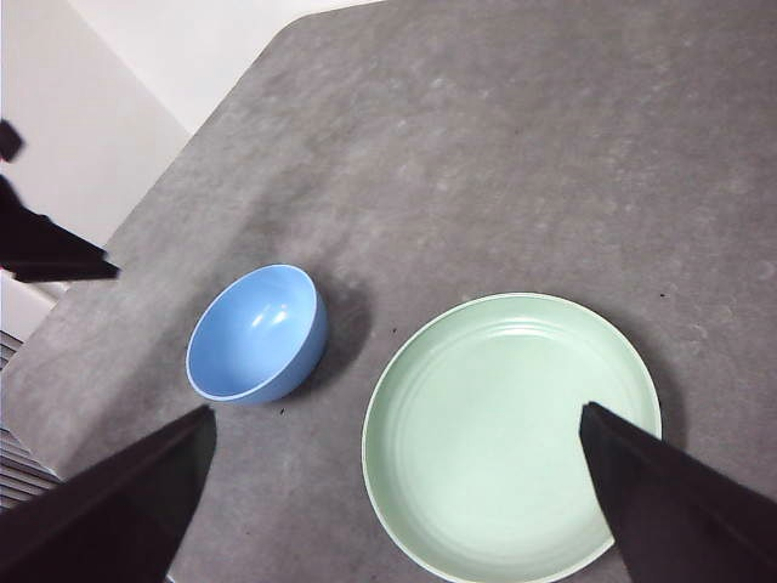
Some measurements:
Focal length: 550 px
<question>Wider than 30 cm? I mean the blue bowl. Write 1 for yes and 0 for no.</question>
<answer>0</answer>
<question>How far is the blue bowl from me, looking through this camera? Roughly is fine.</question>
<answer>Approximately 53 cm.</answer>
